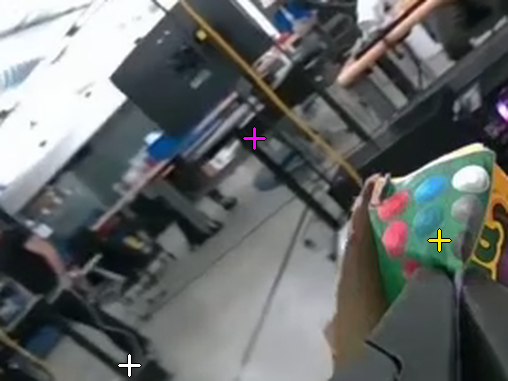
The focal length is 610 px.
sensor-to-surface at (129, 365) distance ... 4.30 metres
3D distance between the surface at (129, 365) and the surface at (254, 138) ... 1.96 metres
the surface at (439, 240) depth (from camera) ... 0.10 metres
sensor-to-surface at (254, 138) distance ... 3.20 metres
